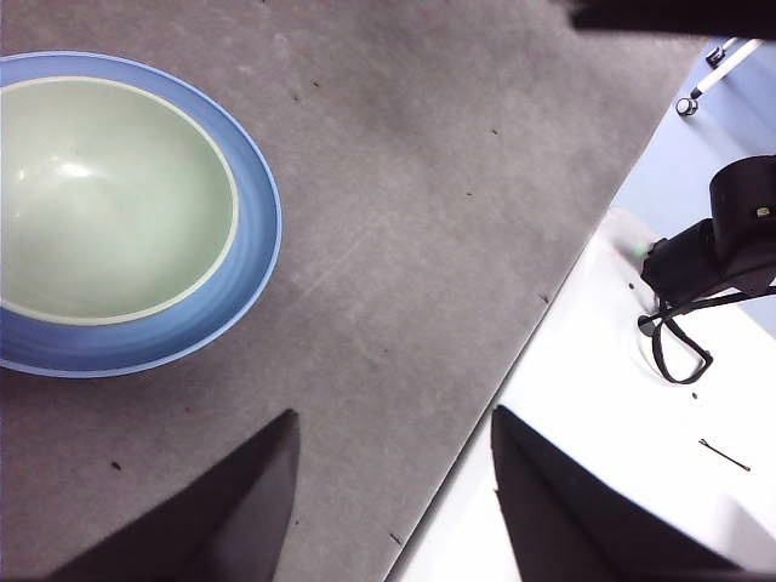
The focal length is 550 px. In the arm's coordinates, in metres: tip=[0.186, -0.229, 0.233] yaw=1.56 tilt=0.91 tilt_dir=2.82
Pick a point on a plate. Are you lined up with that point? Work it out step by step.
Plate: at (247, 260)
Where the gripper would land, going straight down: (259, 522)
Offset right in the image: about -0.028 m
Offset up in the image: about 0.133 m
Image right, in the arm's axes = (cos(yaw), sin(yaw)) = (cos(1.56), sin(1.56)) = (0.011, 1.000)
Image up, in the arm's axes = (-sin(yaw), cos(yaw)) = (-1.000, 0.011)
Move = offset right * image right + offset up * image up = -0.028 * (0.011, 1.000) + 0.133 * (-1.000, 0.011) = (-0.133, -0.027) m
New position = tip + move = (0.186, -0.229) + (-0.133, -0.027) = (0.053, -0.256) m
Distance to move = sqrt((-0.133)^2 + (-0.027)^2) = 0.136 m
Lined up (within 0.02 m)? 0.136 >= 0.02, so no
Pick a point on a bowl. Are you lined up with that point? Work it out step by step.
Bowl: at (102, 199)
Where the gripper would land, going straight down: (259, 522)
Offset right in the image: about -0.111 m
Offset up in the image: about 0.164 m
Image right, in the arm's axes = (cos(yaw), sin(yaw)) = (cos(1.56), sin(1.56)) = (0.011, 1.000)
Image up, in the arm's axes = (-sin(yaw), cos(yaw)) = (-1.000, 0.011)
Move = offset right * image right + offset up * image up = -0.111 * (0.011, 1.000) + 0.164 * (-1.000, 0.011) = (-0.165, -0.109) m
New position = tip + move = (0.186, -0.229) + (-0.165, -0.109) = (0.021, -0.338) m
Distance to move = sqrt((-0.165)^2 + (-0.109)^2) = 0.198 m
Lined up (within 0.02 m)? 0.198 >= 0.02, so no
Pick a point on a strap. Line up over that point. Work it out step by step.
Strap: at (700, 304)
Where the gripper would land, going straight down: (259, 522)
Offset right in the image: about 0.335 m
Offset up in the image: about 0.173 m
Image right, in the arm's axes = (cos(yaw), sin(yaw)) = (cos(1.56), sin(1.56)) = (0.011, 1.000)
Image up, in the arm's axes = (-sin(yaw), cos(yaw)) = (-1.000, 0.011)
Move = offset right * image right + offset up * image up = 0.335 * (0.011, 1.000) + 0.173 * (-1.000, 0.011) = (-0.169, 0.337) m
New position = tip + move = (0.186, -0.229) + (-0.169, 0.337) = (0.017, 0.108) m
Distance to move = sqrt((-0.169)^2 + 0.337^2) = 0.377 m
Lined up already (within 0.02 m)? 0.377 >= 0.02, so no
